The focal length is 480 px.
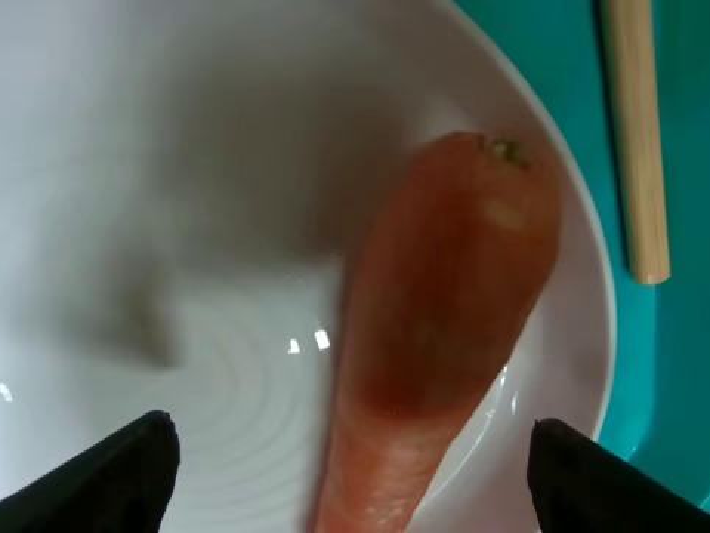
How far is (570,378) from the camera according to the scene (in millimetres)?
97

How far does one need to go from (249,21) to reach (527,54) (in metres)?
0.05

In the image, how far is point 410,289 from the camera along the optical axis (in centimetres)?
7.4

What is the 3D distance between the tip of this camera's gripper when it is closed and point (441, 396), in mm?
25

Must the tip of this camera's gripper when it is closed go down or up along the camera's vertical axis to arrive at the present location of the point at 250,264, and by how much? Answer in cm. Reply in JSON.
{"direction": "up", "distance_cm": 3.4}

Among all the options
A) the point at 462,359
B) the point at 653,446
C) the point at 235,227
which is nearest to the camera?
the point at 462,359

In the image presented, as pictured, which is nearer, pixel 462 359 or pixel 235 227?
pixel 462 359

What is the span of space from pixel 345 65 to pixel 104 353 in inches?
3.21

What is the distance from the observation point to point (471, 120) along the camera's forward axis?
0.08 m

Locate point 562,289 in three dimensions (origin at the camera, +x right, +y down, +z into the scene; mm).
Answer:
(38, 4, 87)

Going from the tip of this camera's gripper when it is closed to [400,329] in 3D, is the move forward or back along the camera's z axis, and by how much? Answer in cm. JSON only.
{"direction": "back", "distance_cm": 1.9}

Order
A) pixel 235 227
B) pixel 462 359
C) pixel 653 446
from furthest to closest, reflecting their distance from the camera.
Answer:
pixel 653 446
pixel 235 227
pixel 462 359

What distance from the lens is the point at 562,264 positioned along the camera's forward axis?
8.4 cm

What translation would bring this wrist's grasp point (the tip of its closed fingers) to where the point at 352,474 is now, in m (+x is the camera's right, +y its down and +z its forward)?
(0.000, 0.010, 0.005)

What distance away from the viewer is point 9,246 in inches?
3.79

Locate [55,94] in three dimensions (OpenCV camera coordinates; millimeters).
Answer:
(-52, -30, 83)

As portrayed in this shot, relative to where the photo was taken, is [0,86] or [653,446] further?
[653,446]

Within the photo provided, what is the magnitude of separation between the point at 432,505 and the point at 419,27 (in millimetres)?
116

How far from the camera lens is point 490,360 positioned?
7.7 centimetres

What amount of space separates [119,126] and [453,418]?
8.0 cm

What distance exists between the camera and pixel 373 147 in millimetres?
91

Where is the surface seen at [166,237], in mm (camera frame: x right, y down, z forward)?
(-38, -6, 98)

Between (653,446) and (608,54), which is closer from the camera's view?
(608,54)

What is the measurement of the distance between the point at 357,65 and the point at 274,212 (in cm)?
3.2

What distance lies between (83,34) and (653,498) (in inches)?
4.30

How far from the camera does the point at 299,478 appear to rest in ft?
0.42

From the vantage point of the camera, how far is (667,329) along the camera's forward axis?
0.11 metres
